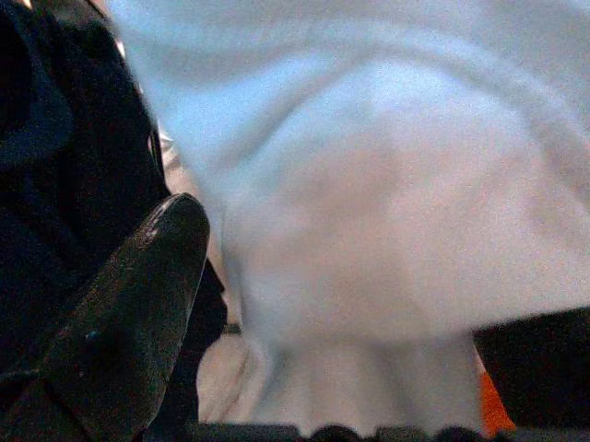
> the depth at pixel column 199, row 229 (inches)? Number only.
3.5
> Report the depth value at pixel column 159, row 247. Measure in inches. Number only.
3.0
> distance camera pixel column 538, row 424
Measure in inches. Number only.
2.6
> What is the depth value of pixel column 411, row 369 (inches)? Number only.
3.2
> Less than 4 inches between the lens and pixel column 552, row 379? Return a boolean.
True
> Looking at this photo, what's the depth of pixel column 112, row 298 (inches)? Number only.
2.5
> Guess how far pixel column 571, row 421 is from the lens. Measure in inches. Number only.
2.5
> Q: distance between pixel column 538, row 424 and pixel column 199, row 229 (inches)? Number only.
3.1
